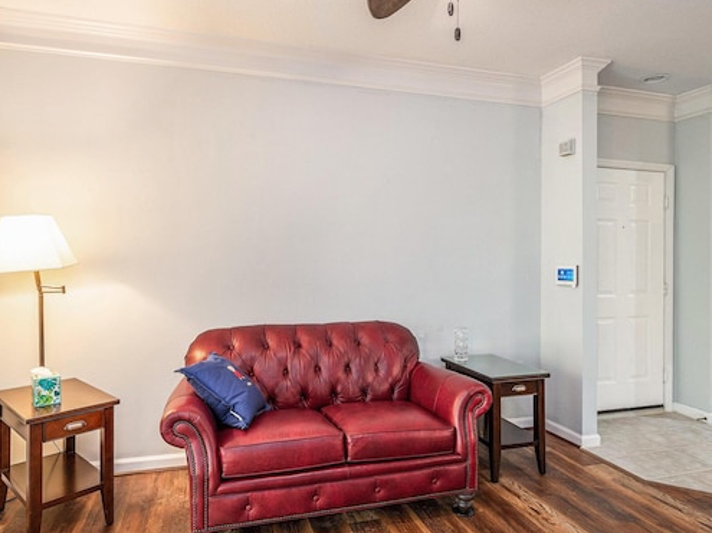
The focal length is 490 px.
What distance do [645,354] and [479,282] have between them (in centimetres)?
176

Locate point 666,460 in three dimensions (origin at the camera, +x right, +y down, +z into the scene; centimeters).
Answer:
(207, 130, 334)

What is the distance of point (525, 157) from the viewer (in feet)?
13.0

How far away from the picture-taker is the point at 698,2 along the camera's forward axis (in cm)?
283

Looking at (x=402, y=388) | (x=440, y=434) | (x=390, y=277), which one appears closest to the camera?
(x=440, y=434)

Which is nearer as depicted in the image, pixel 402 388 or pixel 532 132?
pixel 402 388

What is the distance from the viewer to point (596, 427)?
12.0 feet

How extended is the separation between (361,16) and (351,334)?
1896mm

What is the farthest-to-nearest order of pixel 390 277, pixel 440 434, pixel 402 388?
pixel 390 277 → pixel 402 388 → pixel 440 434

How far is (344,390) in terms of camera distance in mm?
2943

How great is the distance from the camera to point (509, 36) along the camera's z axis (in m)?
3.21

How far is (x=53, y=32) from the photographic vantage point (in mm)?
2865

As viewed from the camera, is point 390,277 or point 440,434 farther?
point 390,277

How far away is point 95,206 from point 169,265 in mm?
557

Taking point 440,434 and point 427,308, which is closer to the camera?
point 440,434

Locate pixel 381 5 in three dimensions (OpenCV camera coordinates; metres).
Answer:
(0.11, -1.14, 2.17)

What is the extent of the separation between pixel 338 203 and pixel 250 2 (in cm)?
134

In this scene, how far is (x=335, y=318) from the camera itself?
3.44 meters

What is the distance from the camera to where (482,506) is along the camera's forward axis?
2674mm

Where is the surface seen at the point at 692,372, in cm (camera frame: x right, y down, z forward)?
(287, 91, 431)

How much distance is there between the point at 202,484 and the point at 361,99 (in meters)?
2.66

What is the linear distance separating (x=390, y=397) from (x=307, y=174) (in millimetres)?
1582

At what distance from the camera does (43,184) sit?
287cm
